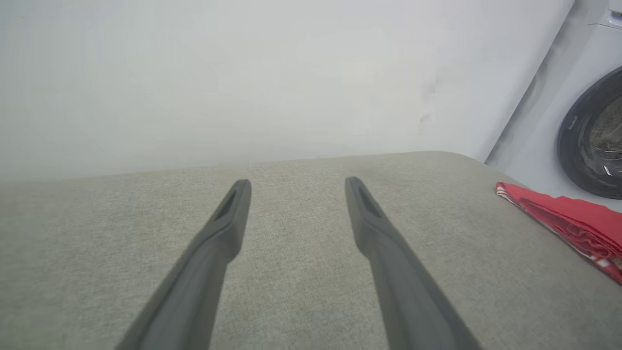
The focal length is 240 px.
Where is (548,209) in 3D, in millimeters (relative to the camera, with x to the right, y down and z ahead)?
(340, 62, 326)

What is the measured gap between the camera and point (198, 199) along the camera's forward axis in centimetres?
27.3

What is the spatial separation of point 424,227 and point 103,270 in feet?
1.030

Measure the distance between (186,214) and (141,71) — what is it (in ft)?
0.964

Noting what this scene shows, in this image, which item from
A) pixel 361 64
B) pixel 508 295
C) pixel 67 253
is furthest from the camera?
pixel 361 64

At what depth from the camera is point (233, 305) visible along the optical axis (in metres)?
0.172

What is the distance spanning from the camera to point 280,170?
36.3 cm

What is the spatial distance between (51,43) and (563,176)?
4.761 feet

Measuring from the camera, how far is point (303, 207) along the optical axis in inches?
11.13

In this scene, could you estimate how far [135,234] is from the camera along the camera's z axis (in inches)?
8.45

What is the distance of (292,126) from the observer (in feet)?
1.829

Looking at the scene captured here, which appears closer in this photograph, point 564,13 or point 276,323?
point 276,323

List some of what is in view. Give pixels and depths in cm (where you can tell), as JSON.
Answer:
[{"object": "garment", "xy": [573, 224], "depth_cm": 30.1}, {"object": "washing machine", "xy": [590, 136]}]

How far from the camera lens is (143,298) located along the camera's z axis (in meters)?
0.166

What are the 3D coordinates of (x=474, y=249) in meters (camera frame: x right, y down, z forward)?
(0.183, 0.093, 0.262)

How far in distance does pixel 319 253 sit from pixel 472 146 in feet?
3.108

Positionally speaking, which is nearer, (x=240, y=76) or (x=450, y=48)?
(x=240, y=76)

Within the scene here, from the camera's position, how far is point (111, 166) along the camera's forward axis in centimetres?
43.7
